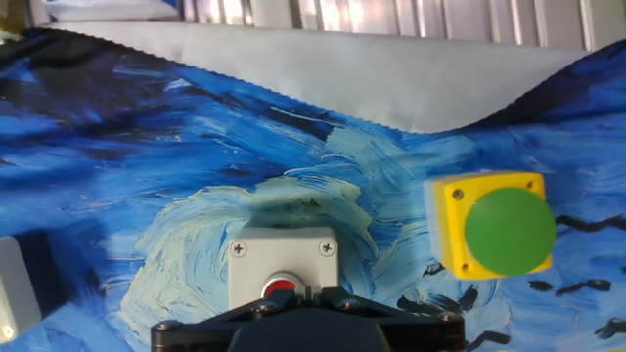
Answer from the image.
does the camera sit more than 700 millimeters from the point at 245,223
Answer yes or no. no
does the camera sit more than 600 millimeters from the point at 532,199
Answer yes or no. no
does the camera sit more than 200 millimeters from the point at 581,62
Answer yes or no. yes
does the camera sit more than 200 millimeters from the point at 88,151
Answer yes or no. yes
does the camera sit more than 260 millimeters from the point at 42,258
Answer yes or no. yes
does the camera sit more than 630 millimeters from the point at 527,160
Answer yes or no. no
